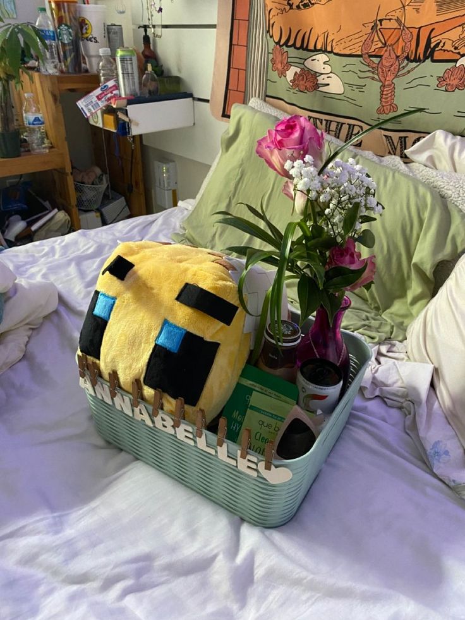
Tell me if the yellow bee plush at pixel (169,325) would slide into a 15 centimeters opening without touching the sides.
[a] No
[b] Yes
a
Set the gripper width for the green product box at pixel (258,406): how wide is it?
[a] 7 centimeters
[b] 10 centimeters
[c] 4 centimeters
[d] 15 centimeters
b
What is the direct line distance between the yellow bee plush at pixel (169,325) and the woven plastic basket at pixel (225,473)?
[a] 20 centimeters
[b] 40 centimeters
a
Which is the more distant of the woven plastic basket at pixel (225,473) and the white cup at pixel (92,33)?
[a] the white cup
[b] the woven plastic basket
a
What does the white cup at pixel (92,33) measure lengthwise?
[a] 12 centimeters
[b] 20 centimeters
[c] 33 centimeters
b
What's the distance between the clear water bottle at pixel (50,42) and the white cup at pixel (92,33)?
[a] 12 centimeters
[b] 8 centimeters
a
